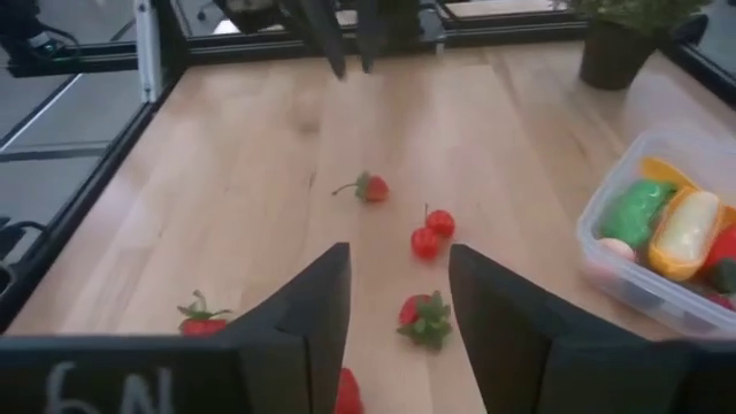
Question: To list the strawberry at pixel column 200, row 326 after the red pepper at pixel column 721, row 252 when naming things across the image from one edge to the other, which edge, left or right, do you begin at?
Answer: right

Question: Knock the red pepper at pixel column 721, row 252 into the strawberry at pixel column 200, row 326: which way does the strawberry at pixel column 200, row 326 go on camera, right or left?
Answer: left

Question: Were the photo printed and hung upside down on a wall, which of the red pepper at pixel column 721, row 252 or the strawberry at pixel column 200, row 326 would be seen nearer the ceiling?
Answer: the strawberry

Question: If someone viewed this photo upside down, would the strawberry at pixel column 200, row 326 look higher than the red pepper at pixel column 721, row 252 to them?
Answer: yes

